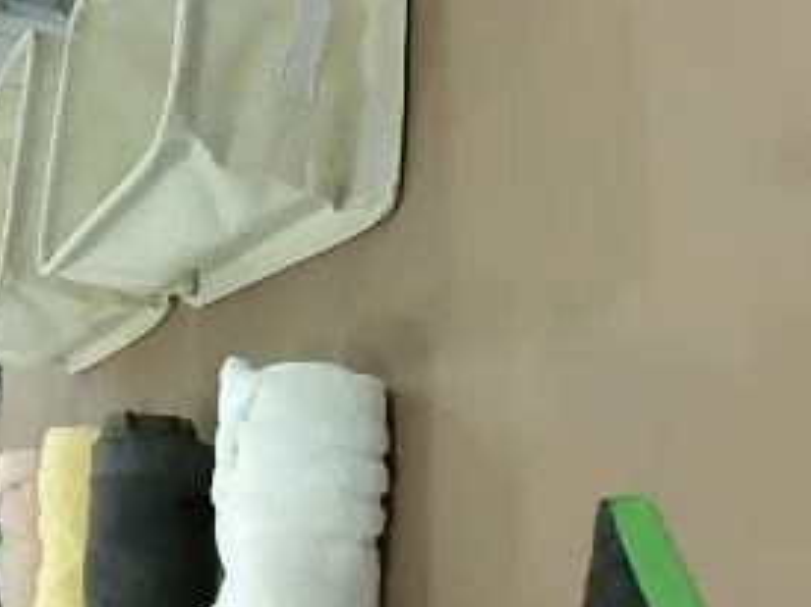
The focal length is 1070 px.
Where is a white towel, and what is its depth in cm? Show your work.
Location: (296, 590)
Edge pixels: (218, 587), (380, 593)
Size in pixels = √((380 - 218)² + (593 - 587)²) = 162 px
True size ≈ 7.5 cm
Depth = focal length × true size / size in pixels = 1070 × 7.5 / 162 = 49.5 cm
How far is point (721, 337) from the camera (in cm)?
35.1
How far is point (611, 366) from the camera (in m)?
0.397
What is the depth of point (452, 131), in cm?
52.0
